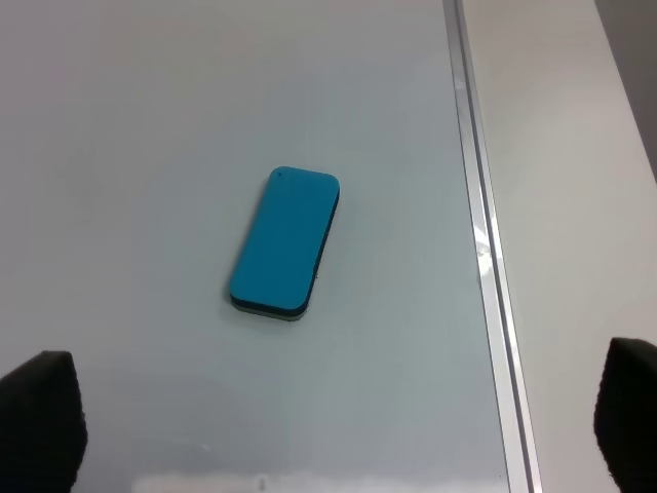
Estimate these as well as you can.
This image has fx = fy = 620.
point [124, 76] further from lens than the eraser at [284, 243]
Return a boolean.
True
Depth check: is point [242, 46] in front of point [419, 310] from the camera's point of view? Return a boolean.
False
Is point [226, 363] more distant from the camera than 30 in? Return a boolean.
False
